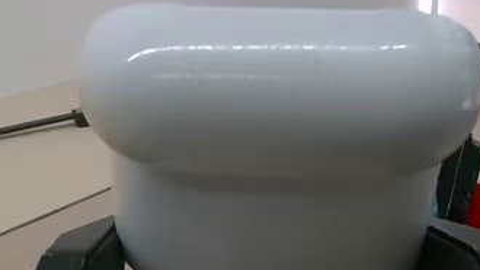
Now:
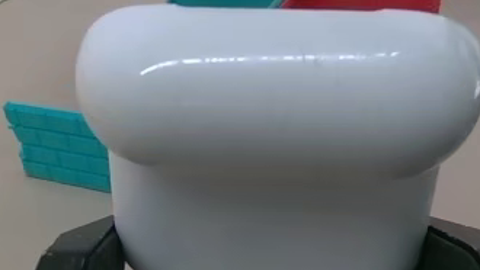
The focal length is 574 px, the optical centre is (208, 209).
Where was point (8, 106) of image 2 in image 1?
out of view
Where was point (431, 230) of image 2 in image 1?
on the gripper
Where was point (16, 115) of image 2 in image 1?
out of view
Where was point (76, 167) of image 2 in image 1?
out of view
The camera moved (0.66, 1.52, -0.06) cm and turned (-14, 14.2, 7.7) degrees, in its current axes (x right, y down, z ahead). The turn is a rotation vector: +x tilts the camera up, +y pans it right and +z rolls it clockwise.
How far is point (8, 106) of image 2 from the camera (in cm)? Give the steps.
In image 1: out of view, so can't triangulate
Depth by eye ≈ 21.3 cm
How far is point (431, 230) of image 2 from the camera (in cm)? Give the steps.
In image 1: it moves with the camera, so can't triangulate
Depth by eye ≈ 9.1 cm
